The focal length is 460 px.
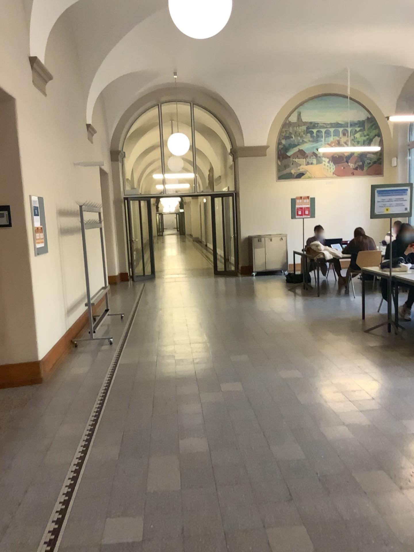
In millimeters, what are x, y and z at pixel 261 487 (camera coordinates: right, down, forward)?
(308, 1221, 2584)

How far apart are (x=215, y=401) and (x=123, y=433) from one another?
2.75ft

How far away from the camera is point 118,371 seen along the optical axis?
4609 millimetres

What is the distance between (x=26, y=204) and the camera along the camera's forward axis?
447 centimetres

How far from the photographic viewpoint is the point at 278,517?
233 cm

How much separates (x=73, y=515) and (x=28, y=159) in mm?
3487

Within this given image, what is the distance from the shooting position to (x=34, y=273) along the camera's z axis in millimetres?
4578

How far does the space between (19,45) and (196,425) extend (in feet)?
12.4

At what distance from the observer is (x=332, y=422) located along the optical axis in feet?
10.8

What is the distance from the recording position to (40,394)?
4.09 metres

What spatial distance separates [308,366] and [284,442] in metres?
1.53

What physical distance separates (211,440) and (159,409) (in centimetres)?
66

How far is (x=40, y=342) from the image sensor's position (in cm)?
476

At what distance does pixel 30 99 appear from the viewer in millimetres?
4848

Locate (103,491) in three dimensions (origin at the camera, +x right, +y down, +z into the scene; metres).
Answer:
(-0.58, 1.26, 2.61)

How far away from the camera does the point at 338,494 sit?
2492 millimetres

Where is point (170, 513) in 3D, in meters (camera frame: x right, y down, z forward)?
(-0.19, 1.27, 2.39)

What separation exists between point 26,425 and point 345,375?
275 cm
